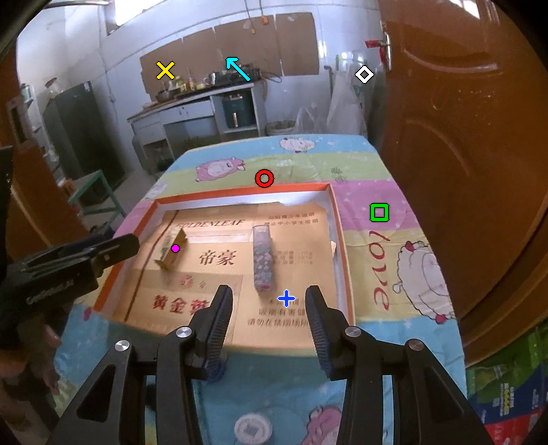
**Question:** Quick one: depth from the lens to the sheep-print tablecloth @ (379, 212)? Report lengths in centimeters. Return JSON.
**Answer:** {"value_cm": 29.6}

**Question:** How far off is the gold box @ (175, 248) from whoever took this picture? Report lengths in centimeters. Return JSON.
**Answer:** {"value_cm": 26.9}

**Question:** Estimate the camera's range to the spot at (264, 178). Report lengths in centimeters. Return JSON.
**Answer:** {"value_cm": 40.4}

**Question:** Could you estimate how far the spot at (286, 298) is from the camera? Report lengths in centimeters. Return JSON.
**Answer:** {"value_cm": 21.3}

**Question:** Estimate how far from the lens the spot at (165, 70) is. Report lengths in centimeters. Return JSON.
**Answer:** {"value_cm": 159.9}

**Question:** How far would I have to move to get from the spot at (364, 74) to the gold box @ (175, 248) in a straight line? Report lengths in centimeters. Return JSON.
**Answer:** {"value_cm": 149.2}

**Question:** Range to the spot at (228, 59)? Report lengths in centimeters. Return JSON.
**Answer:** {"value_cm": 156.4}

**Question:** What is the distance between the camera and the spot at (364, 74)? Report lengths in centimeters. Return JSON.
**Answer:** {"value_cm": 108.0}

